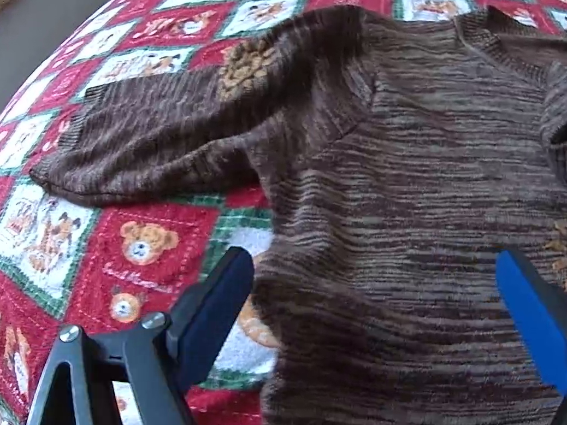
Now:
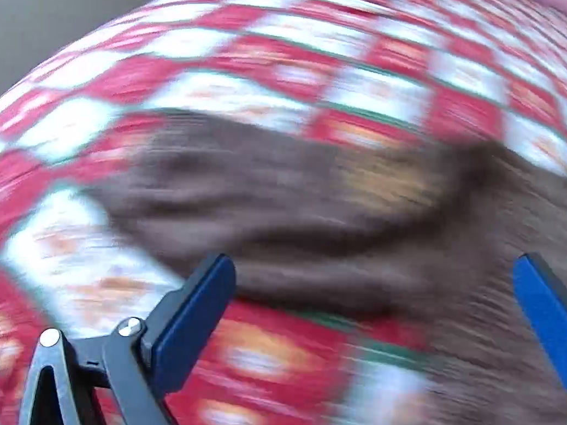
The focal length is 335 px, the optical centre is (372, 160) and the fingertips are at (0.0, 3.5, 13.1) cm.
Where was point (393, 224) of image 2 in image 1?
[242, 101]
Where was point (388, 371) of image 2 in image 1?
[243, 235]
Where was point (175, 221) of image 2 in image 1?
[90, 165]
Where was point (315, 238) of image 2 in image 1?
[182, 137]
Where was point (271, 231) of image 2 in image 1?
[150, 141]
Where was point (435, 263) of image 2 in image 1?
[287, 120]
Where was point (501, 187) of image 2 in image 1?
[362, 46]
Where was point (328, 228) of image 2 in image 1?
[190, 123]
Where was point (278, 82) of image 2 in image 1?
[176, 38]
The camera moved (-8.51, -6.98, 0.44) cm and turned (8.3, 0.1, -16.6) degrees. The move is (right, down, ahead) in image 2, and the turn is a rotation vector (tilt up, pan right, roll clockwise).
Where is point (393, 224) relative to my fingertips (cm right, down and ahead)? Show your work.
Same point in image 1: (242, 101)
Lens distortion: small
Corrected for the turn = (242, 101) rotated by (-8.3, -0.1, 16.6) degrees = (259, 116)
Parallax in x = 259 - 393 = -134 px
Pixels from centre = 259 - 372 = -113 px
Depth = (focal length * move right - pixels from centre * move ahead) / parallax = (335 * (-8.51) - (-113) * 0.44) / (-134) = (-2850.85 - (-49.72)) / (-134) = -2801.13 / (-134) = 20.9 cm
Right of the camera = (x - centre x) * depth / focal length = (393 - 372) * 20.9 / 335 = 1.3 cm
Down from the camera = (y - centre y) * depth / focal length = (224 - 160) * 20.9 / 335 = 4.0 cm
From the fingertips = (right, down, depth) - fingertips = (1.3, 4.0, 20.9) - (0.0, 3.5, 13.1) = (1.3, 0.5, 7.8) cm
Is that point where the fingertips would close? no
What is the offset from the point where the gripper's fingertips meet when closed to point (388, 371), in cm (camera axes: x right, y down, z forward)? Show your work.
Same point in image 1: (243, 235)
Lens distortion: too large to triangulate
Estimated depth ≈ 15.0 cm
Right of the camera ≈ 0.8 cm
Down from the camera ≈ 11.1 cm
From the fingertips = (right, down, depth) - fingertips = (0.8, 11.1, 15.0) - (0.0, 3.5, 13.1) = (0.8, 7.6, 1.9) cm
Is that point where the fingertips would close? no
